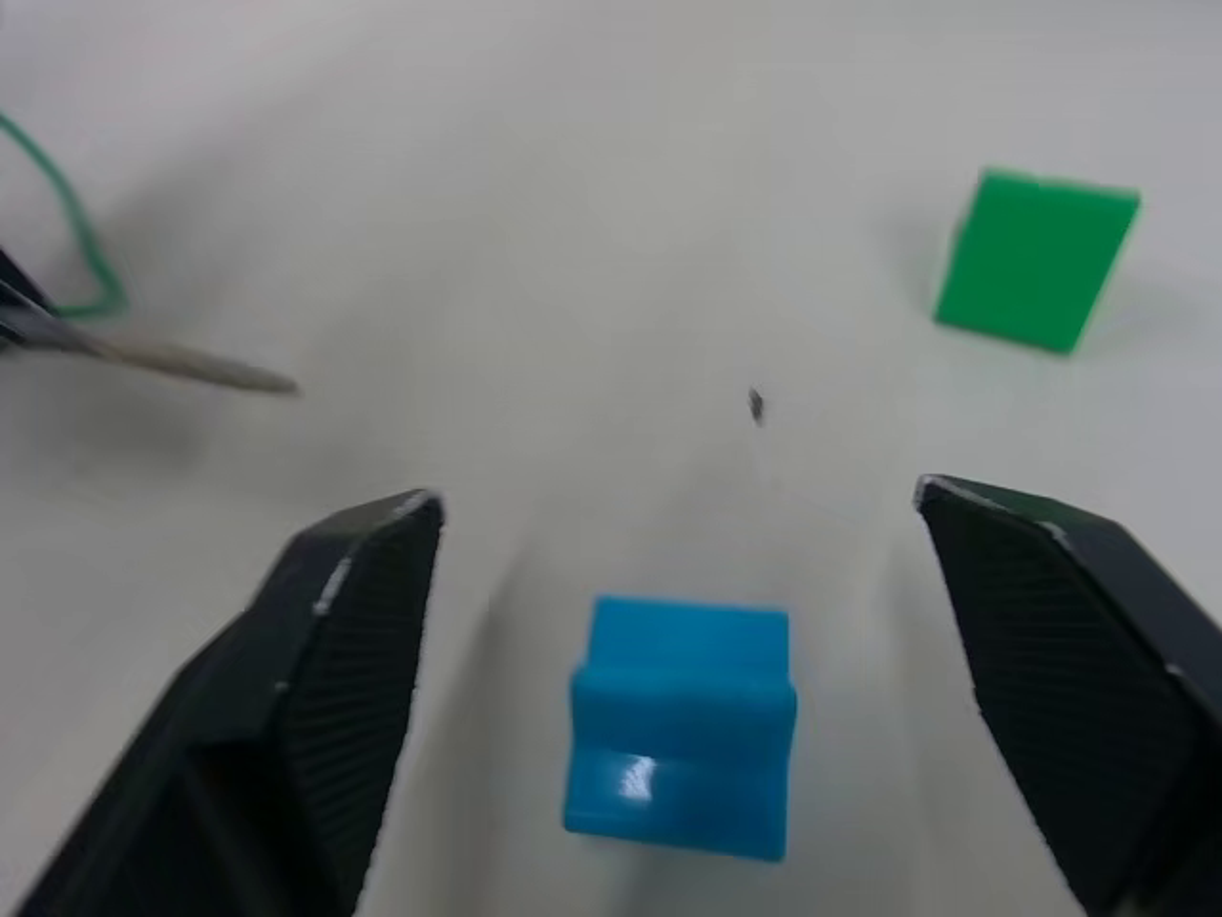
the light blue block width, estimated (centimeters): 3
